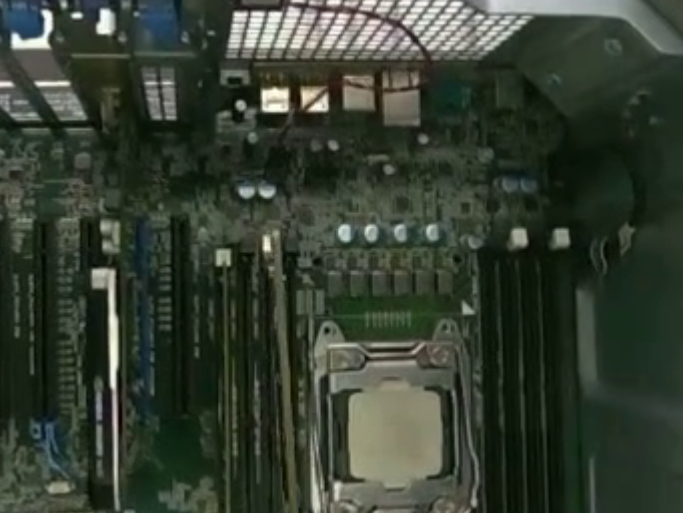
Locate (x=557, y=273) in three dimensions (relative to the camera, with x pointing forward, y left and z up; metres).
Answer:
(0.390, -0.102, -0.008)

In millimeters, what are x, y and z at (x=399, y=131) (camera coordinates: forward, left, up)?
(379, -27, 59)

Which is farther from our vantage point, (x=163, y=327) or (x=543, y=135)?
(x=543, y=135)

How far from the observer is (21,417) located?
0.341 m

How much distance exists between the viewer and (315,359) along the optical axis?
36.6 cm

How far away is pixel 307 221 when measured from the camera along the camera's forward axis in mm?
368

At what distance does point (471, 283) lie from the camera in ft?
1.259

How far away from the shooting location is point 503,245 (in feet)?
1.240

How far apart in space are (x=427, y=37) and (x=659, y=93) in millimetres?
87

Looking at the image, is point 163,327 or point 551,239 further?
point 551,239

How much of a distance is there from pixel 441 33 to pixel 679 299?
137 mm

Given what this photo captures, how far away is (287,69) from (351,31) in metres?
0.046

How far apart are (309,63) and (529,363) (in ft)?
0.570

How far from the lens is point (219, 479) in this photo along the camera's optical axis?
1.167 feet

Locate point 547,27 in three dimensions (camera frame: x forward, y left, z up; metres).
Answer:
(0.302, -0.076, 0.085)

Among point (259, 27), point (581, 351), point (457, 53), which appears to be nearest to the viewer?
point (259, 27)

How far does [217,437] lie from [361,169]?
14.1cm

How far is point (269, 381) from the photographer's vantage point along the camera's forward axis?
0.360 metres

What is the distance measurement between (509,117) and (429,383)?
5.26 inches

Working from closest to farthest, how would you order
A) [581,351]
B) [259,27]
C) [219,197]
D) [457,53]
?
[259,27]
[457,53]
[219,197]
[581,351]

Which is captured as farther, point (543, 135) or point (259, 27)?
point (543, 135)

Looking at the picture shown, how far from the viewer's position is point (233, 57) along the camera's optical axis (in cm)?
32.6

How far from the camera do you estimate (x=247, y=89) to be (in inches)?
14.07
